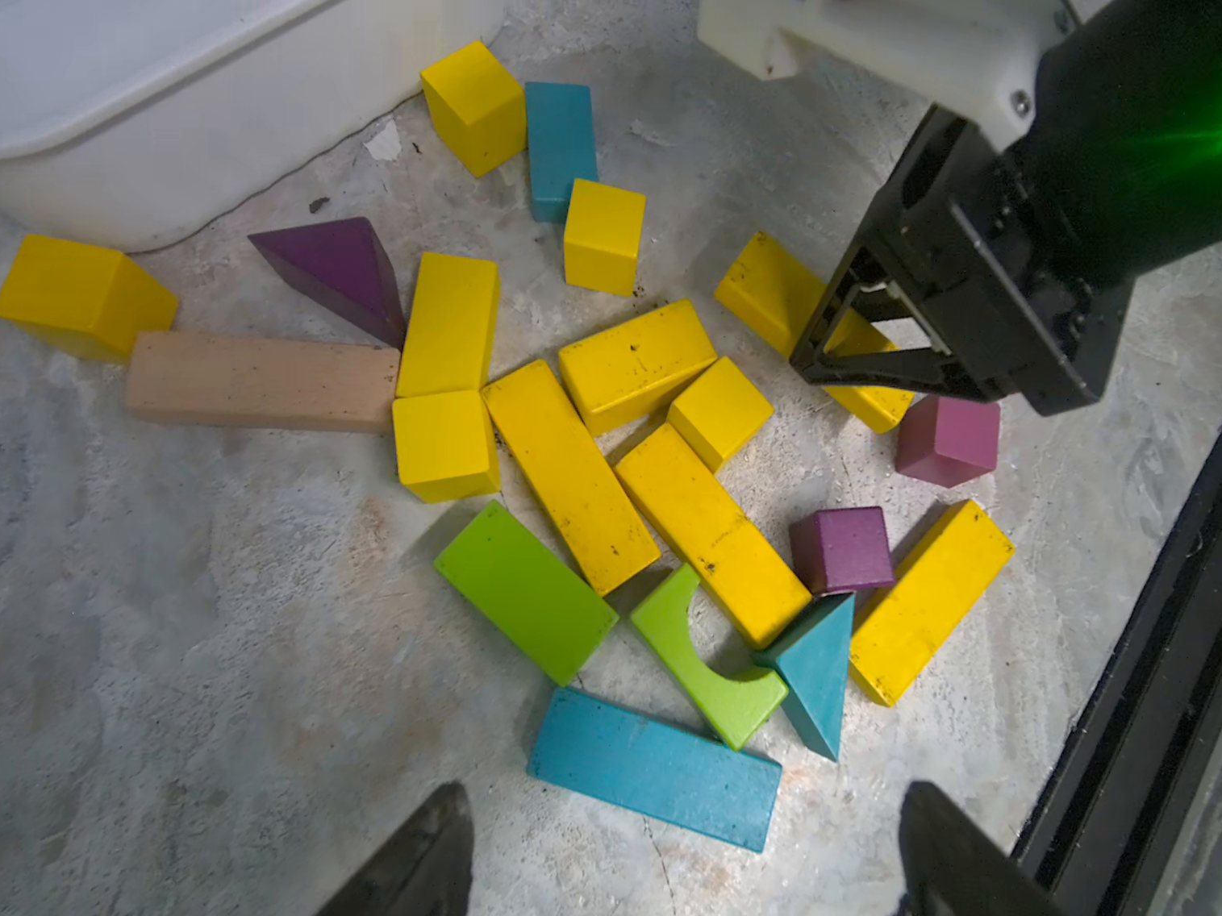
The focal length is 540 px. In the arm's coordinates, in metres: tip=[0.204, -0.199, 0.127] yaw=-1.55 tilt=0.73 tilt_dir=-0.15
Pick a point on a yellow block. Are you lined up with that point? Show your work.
Yellow block: at (79, 297)
Where the gripper would land if lowered straight down: (642, 717)
Error right in the picture ≈ -0.192 m
Error up in the picture ≈ 0.131 m
Picture right, in the arm's axes = (cos(yaw), sin(yaw)) = (cos(-1.55), sin(-1.55)) = (0.021, -1.000)
Picture up, in the arm's axes = (-sin(yaw), cos(yaw)) = (1.000, 0.021)
Move = error right · picture right + error up · picture up = -0.192 · (0.021, -1.000) + 0.131 · (1.000, 0.021) = (0.127, 0.195) m
Goal = tip + move = (0.204, -0.199) + (0.127, 0.195) = (0.331, -0.004) m
Distance to move = √(0.127² + 0.195²) = 0.233 m
Lined up (within 0.02 m)? 0.233 ≥ 0.02, so no
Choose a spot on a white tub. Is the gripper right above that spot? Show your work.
White tub: at (111, 115)
Where the gripper would land if lowered straight down: (642, 717)
Error right in the picture ≈ -0.166 m
Error up in the picture ≈ 0.169 m
Picture right, in the arm's axes = (cos(yaw), sin(yaw)) = (cos(-1.55), sin(-1.55)) = (0.021, -1.000)
Picture up, in the arm's axes = (-sin(yaw), cos(yaw)) = (1.000, 0.021)
Move = error right · picture right + error up · picture up = -0.166 · (0.021, -1.000) + 0.169 · (1.000, 0.021) = (0.166, 0.170) m
Goal = tip + move = (0.204, -0.199) + (0.166, 0.170) = (0.370, -0.029) m
Distance to move = √(0.166² + 0.170²) = 0.238 m
Lined up (within 0.02 m)? 0.238 ≥ 0.02, so no
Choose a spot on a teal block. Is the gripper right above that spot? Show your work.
Teal block: at (617, 757)
Where the gripper would land if lowered straight down: (642, 717)
Error right in the picture ≈ -0.008 m
Error up in the picture ≈ -0.013 m
Picture right, in the arm's axes = (cos(yaw), sin(yaw)) = (cos(-1.55), sin(-1.55)) = (0.021, -1.000)
Picture up, in the arm's axes = (-sin(yaw), cos(yaw)) = (1.000, 0.021)
Move = error right · picture right + error up · picture up = -0.008 · (0.021, -1.000) + (-0.013) · (1.000, 0.021) = (-0.013, 0.008) m
Goal = tip + move = (0.204, -0.199) + (-0.013, 0.008) = (0.191, -0.191) m
Distance to move = √((-0.013)² + 0.008²) = 0.015 m
Lined up (within 0.02 m)? 0.015 < 0.02, so yes
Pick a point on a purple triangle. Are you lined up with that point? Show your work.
Purple triangle: at (332, 260)
Where the gripper would land if lowered straight down: (642, 717)
Error right in the picture ≈ -0.118 m
Error up in the picture ≈ 0.153 m
Picture right, in the arm's axes = (cos(yaw), sin(yaw)) = (cos(-1.55), sin(-1.55)) = (0.021, -1.000)
Picture up, in the arm's axes = (-sin(yaw), cos(yaw)) = (1.000, 0.021)
Move = error right · picture right + error up · picture up = -0.118 · (0.021, -1.000) + 0.153 · (1.000, 0.021) = (0.151, 0.121) m
Goal = tip + move = (0.204, -0.199) + (0.151, 0.121) = (0.355, -0.078) m
Distance to move = √(0.151² + 0.121²) = 0.193 m
Lined up (within 0.02 m)? 0.193 ≥ 0.02, so no
